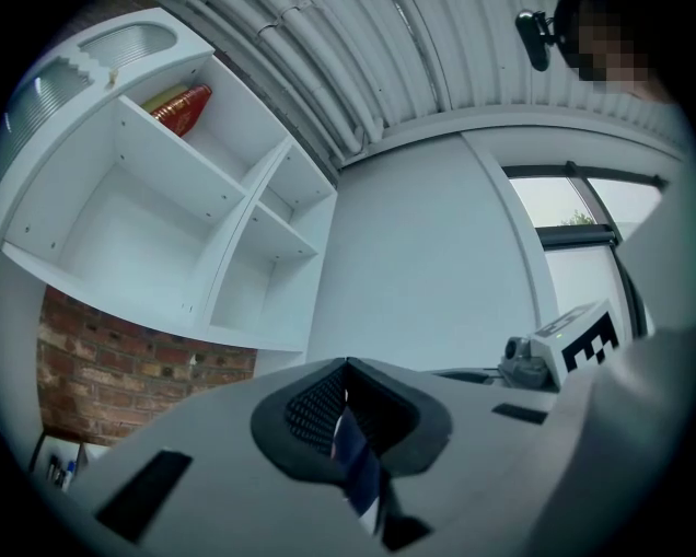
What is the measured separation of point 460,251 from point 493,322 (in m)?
0.327

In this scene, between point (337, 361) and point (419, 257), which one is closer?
point (337, 361)

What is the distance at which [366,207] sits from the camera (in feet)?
3.358

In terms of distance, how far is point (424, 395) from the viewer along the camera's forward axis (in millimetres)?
59

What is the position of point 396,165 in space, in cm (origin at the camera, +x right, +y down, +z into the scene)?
(35.7, -82.8, 104.9)

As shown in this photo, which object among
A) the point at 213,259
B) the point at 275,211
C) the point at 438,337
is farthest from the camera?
the point at 275,211

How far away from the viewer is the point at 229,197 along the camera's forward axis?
0.327 metres

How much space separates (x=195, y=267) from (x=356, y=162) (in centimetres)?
148.8

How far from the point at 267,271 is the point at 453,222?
0.877m

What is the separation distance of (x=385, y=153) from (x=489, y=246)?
3.689 ft

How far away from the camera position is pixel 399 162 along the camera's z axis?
104.7 centimetres

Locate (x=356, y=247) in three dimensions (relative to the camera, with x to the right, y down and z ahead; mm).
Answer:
(47, -176, 935)

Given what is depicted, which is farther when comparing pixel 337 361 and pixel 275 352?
pixel 275 352

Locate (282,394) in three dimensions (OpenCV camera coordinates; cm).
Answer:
(-2.8, 5.0, 6.0)

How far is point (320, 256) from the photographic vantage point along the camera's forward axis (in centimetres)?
55.6

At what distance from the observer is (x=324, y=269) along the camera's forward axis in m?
0.992

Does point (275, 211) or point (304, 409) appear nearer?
point (304, 409)

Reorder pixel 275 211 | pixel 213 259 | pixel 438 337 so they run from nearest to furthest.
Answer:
pixel 213 259, pixel 438 337, pixel 275 211

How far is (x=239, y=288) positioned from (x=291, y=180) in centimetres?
47.6

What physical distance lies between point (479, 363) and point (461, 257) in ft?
1.426

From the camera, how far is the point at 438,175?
2.766 feet

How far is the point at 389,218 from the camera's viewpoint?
89.9cm

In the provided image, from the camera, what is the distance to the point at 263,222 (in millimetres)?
413
